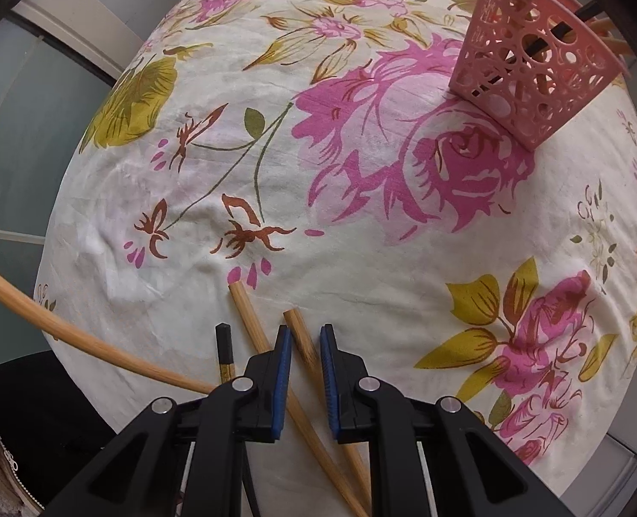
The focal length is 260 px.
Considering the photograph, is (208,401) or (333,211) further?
(333,211)

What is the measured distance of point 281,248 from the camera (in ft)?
0.426

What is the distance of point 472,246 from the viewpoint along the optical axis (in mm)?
117

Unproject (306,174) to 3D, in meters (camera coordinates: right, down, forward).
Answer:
(-0.006, -0.044, 0.132)

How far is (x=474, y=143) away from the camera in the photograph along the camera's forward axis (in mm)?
120

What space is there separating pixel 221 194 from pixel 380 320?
0.108 metres

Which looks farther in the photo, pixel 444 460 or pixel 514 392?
pixel 514 392

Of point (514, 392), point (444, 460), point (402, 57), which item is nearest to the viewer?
point (444, 460)

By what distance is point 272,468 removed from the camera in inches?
4.67

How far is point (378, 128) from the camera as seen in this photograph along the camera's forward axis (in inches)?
5.09

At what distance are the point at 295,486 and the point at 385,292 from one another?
0.131 meters

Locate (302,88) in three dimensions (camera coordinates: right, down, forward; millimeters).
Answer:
(-9, -105, 138)

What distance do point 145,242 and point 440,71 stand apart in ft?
0.732

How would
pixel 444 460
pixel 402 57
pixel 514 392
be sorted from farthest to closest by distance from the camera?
pixel 402 57 → pixel 514 392 → pixel 444 460

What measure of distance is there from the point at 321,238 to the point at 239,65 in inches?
5.71

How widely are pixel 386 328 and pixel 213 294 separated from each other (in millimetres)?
92

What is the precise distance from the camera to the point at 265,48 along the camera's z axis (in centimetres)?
14.6

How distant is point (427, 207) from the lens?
122 mm

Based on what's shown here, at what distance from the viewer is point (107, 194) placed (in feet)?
0.500

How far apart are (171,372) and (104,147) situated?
0.633ft

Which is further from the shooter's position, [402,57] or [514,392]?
[402,57]

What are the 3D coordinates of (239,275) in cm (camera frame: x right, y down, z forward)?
(-4.1, 0.8, 13.2)

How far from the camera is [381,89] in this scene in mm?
131
